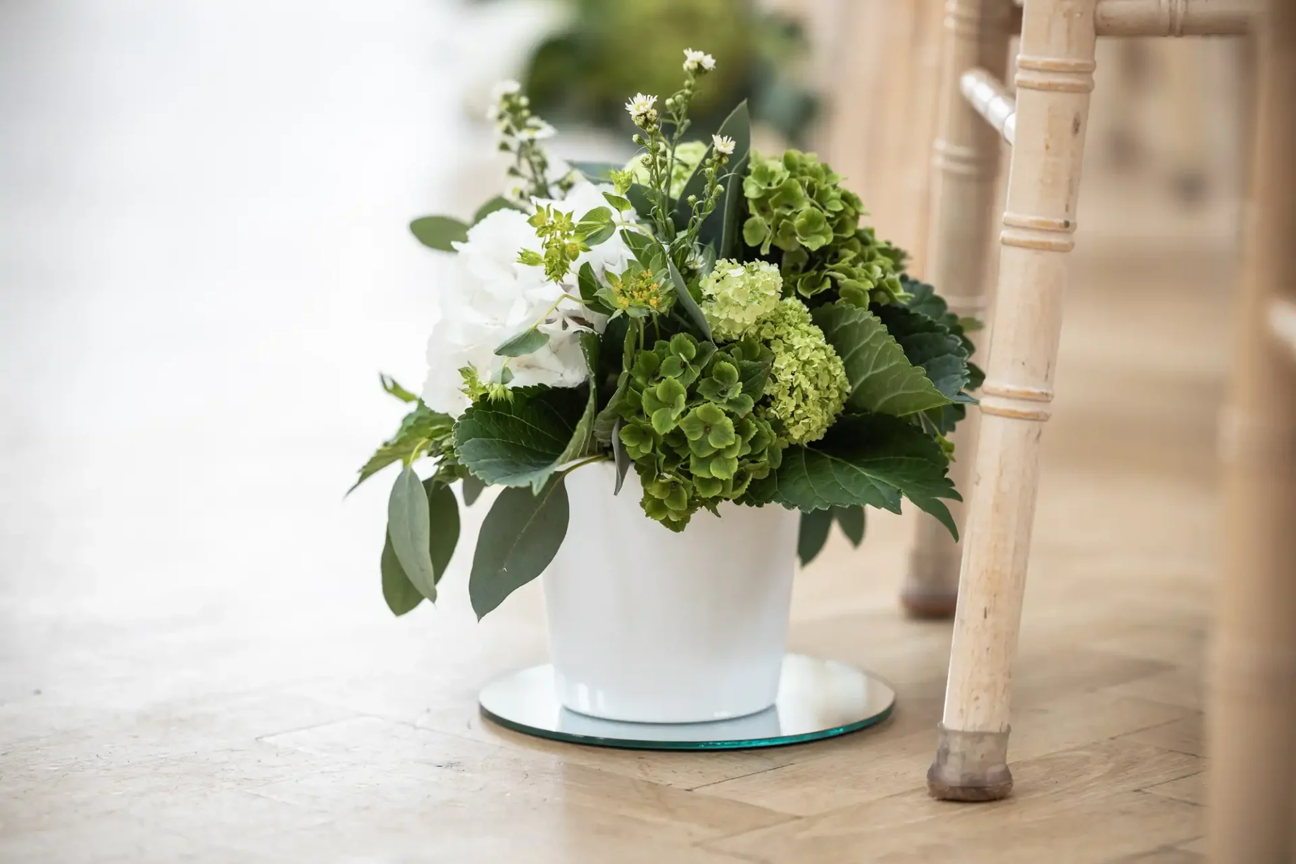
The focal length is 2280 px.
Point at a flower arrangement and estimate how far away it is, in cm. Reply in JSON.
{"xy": [667, 350], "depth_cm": 107.9}
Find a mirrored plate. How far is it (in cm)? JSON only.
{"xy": [767, 728], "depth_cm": 114.6}
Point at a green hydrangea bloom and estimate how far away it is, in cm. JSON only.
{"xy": [696, 424], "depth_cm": 106.3}
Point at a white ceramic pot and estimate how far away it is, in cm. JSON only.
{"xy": [667, 607], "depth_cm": 112.0}
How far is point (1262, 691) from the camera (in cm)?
88.2
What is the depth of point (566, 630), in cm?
114.7
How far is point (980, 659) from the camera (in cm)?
105.6
